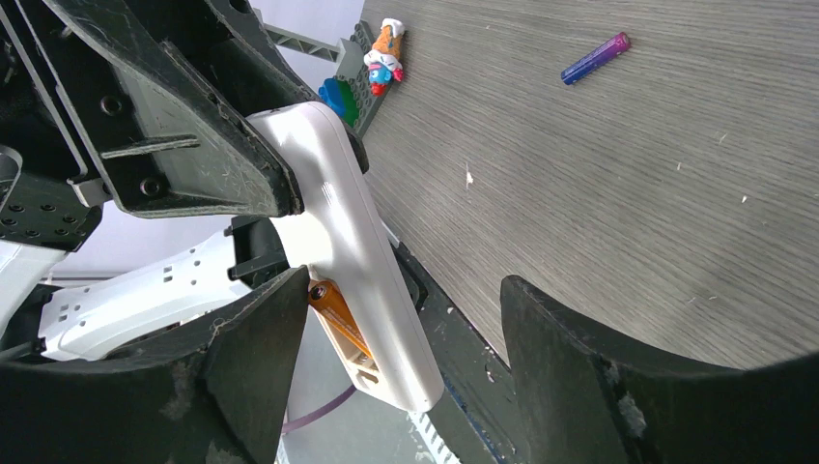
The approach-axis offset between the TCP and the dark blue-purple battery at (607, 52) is 0.163 m.
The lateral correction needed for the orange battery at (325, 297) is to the left.
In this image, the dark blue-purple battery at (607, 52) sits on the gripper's right.
